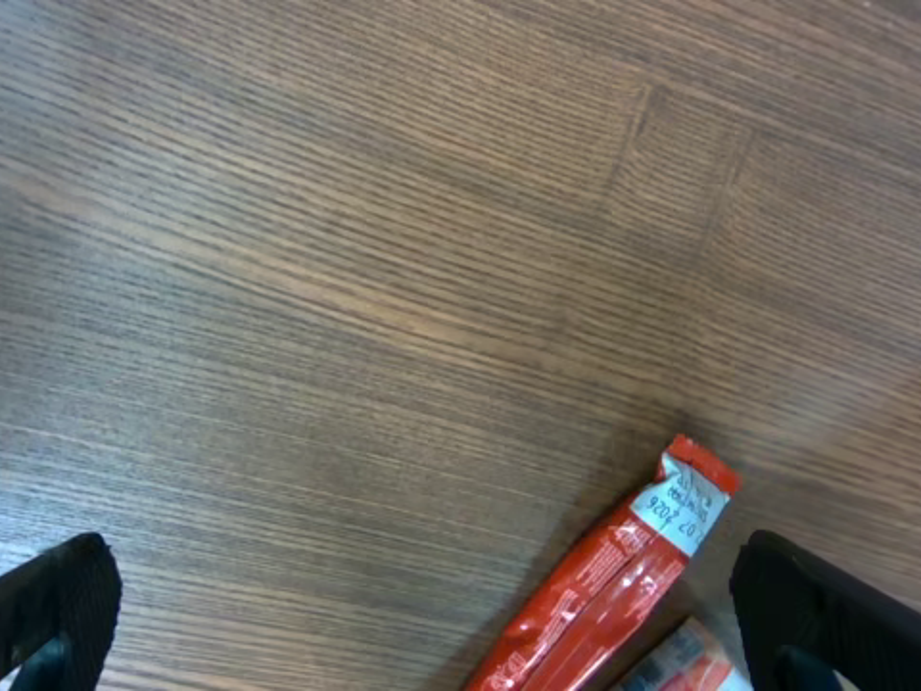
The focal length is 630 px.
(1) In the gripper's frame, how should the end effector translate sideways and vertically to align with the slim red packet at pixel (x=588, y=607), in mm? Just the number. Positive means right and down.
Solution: [51, 89]
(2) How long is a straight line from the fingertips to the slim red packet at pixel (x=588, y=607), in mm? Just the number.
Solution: 124
